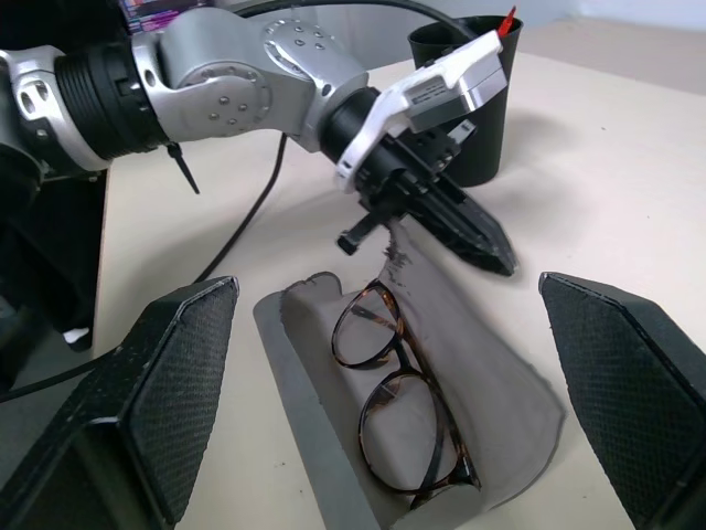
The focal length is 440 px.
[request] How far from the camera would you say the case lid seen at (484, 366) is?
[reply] 8.7in, roughly.
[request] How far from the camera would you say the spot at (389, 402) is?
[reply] 8.5in, roughly.
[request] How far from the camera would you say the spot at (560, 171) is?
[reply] 13.6in, roughly.
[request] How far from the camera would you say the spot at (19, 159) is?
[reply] 8.6in, roughly.
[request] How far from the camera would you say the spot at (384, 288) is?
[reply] 10.7in, roughly.
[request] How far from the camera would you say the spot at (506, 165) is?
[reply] 14.5in, roughly.
